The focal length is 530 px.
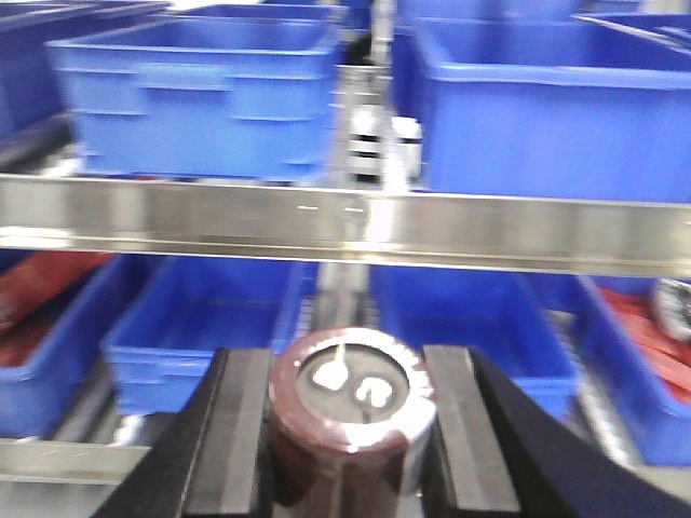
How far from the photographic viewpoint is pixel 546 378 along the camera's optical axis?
0.965 m

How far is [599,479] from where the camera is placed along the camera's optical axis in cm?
7.1

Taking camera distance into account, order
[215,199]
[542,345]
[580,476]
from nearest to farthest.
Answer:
[580,476]
[215,199]
[542,345]

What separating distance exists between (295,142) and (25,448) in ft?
2.535

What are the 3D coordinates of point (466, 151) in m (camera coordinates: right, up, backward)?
(0.151, 0.111, -0.662)

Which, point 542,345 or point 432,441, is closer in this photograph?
point 432,441

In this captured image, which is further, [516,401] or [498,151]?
[498,151]

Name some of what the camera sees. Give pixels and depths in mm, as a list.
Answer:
- open blue bin [205, 325]: 1046 mm
- cylindrical capacitor [351, 389]: 97 mm

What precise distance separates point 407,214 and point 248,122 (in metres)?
0.232

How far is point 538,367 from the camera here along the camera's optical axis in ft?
3.163

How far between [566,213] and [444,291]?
1.794 ft

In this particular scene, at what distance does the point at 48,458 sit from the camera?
972 mm

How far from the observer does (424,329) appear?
119.1 centimetres

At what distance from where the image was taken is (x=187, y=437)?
86mm

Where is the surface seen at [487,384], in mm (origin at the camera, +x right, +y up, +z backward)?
(26, -27, -99)

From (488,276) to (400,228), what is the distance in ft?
2.274

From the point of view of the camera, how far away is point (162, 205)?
2.086ft

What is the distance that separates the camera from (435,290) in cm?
118.2
